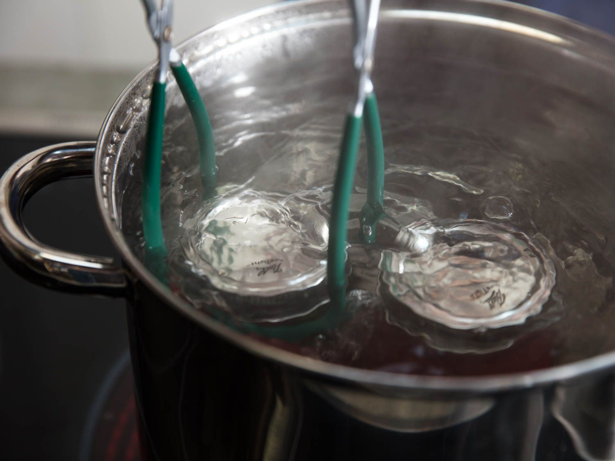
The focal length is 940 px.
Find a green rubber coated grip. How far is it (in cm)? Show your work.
Pixel: (341, 211)
Endpoints: (334, 305), (350, 115)
Apparent size = sqrt((350 - 334)**2 + (305 - 115)**2) = 191 px
Physical size ~ 9.2 cm
Depth = focal length * physical size / apparent size = 940 * 9.2 / 191 = 45.3 cm
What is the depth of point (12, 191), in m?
0.492
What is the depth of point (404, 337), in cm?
49.9
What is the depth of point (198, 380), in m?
0.441
